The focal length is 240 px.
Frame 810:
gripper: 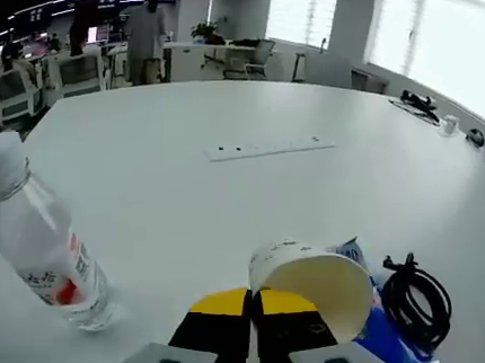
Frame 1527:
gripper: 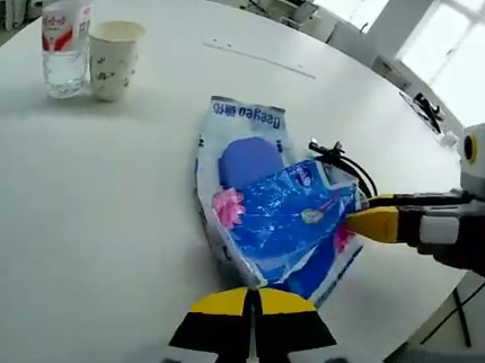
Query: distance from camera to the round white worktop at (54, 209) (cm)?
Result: 15
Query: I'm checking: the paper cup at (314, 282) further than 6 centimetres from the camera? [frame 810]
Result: Yes.
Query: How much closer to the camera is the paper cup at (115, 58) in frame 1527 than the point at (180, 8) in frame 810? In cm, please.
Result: 416
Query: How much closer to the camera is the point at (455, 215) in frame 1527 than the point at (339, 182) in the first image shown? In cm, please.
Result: 27
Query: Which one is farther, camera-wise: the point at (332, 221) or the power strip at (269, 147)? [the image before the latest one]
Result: power strip at (269, 147)
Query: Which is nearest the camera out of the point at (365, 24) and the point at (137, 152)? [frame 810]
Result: point at (137, 152)
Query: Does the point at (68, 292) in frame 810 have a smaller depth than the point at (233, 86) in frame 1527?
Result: Yes.
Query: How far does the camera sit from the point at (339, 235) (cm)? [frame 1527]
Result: 18
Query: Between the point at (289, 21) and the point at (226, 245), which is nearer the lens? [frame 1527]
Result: point at (226, 245)
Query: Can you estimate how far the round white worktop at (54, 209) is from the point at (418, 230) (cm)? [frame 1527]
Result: 29
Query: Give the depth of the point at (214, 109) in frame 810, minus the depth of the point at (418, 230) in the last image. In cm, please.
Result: 47
